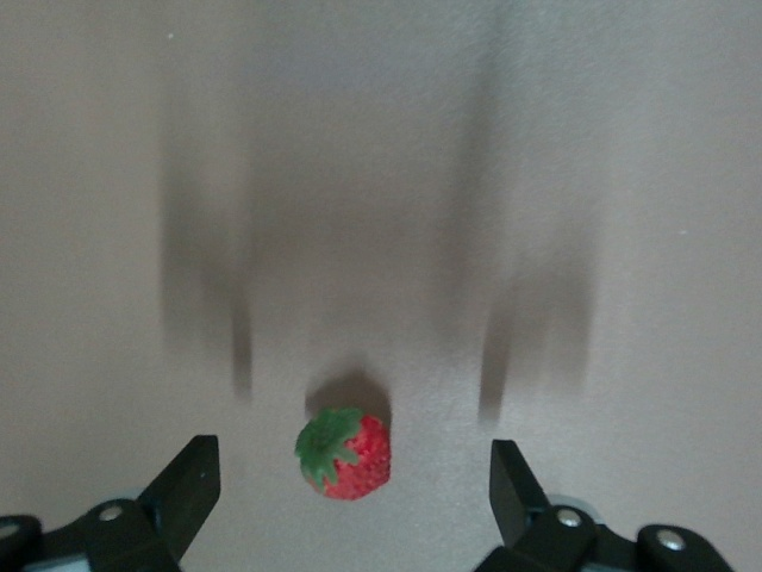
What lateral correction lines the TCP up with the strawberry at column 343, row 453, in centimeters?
left 0.3

